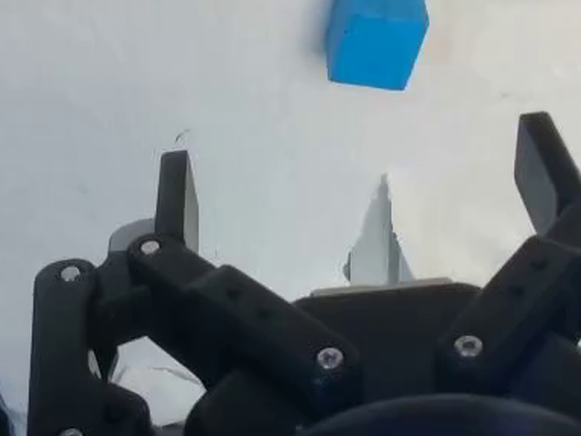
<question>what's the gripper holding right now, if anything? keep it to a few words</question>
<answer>nothing, it's empty</answer>
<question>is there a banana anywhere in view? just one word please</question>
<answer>no</answer>
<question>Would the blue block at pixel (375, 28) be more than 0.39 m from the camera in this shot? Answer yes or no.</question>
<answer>yes</answer>
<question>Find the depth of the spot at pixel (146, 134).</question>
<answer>0.667 m</answer>
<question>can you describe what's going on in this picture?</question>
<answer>a black two-fingered gripper is open over a white, slightly marked surface. a blue block sits ahead of it near the top edge, and there's a torn-looking, pointed pale patch between the fingers.</answer>
